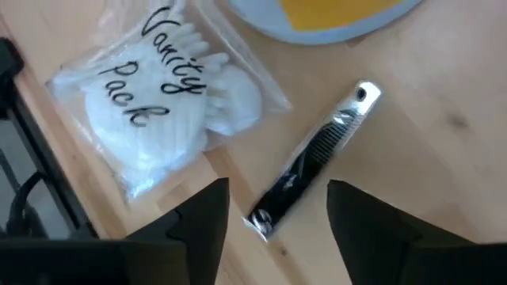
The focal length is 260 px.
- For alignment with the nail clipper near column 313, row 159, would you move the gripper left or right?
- Right.
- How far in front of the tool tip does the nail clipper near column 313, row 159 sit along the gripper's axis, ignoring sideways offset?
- 1.1 centimetres.
